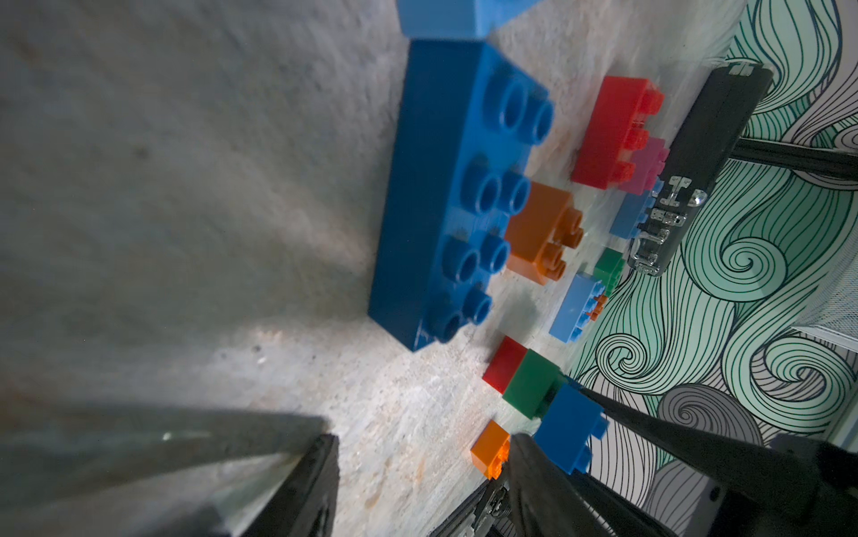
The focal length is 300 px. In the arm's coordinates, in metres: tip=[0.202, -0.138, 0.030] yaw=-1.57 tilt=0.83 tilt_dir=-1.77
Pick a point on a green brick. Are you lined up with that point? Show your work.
Green brick: pixel (534, 379)
Spot straight below the gripper: (374, 394)
Offset right in the image: about 0.089 m
Offset up in the image: about -0.051 m, ignoring height (the point only appears above the landing spot because of the viewpoint)
Image right, in the arm's axes = (cos(yaw), sin(yaw)) = (cos(-1.57), sin(-1.57)) = (0.001, -1.000)
Image up, in the arm's axes = (-sin(yaw), cos(yaw)) = (1.000, 0.001)
Move = offset right * image right + offset up * image up = 0.089 * (0.001, -1.000) + (-0.051) * (1.000, 0.001) = (-0.051, -0.089) m
New position = tip + move = (0.202, -0.138) + (-0.051, -0.089) = (0.151, -0.227) m
Length of the move = sqrt((-0.051)^2 + (-0.089)^2) = 0.103 m
Lined up (within 0.02 m)? 0.103 >= 0.02, so no
